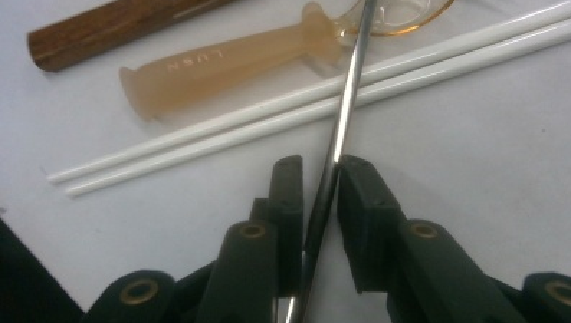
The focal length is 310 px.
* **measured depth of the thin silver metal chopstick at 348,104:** 4.7 in.
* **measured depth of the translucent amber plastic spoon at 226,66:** 4.4 in.
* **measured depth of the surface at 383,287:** 2.9 in.
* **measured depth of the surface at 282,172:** 3.4 in.
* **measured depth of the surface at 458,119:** 4.6 in.
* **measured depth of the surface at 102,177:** 4.7 in.
